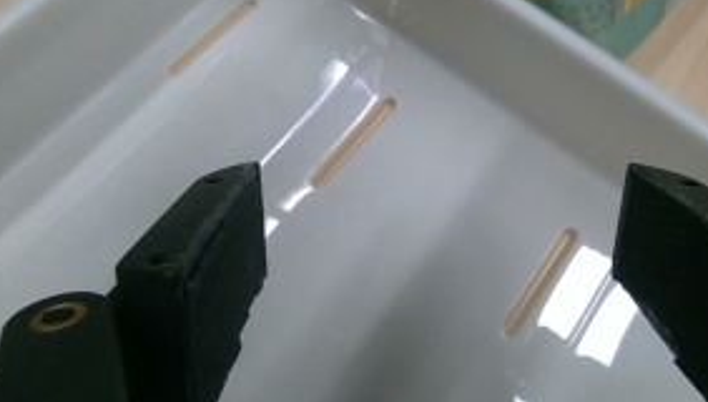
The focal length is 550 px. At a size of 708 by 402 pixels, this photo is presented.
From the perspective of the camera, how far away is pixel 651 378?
13.9cm

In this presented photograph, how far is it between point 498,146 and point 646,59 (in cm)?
6.2

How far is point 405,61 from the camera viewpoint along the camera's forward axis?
0.165 metres

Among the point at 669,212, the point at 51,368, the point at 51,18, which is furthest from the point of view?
the point at 51,18

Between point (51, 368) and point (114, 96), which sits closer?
point (51, 368)

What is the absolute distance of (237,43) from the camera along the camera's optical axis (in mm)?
167

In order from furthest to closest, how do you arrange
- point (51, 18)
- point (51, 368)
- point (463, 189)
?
point (463, 189) → point (51, 18) → point (51, 368)

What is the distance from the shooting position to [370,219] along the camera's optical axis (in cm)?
15.1

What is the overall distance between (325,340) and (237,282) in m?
0.065

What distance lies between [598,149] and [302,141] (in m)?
0.083

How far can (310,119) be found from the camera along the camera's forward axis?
0.160 meters

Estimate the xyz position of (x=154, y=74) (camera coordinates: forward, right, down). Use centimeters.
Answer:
(16.3, -5.8, -3.8)

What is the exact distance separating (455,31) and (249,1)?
0.067m

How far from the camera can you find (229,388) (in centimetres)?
13.9

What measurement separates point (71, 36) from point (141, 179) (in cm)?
4.0

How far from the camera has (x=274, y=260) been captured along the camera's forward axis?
0.485ft

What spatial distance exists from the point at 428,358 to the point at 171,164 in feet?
0.285

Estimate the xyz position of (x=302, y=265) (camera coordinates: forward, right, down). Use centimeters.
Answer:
(14.7, -1.3, 1.7)

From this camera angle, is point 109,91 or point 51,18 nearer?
point 51,18

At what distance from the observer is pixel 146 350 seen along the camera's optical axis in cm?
6.9

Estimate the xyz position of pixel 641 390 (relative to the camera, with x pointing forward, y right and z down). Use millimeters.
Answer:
(138, 74, 49)

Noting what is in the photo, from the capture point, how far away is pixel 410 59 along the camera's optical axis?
165 mm

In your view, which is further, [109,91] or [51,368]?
[109,91]
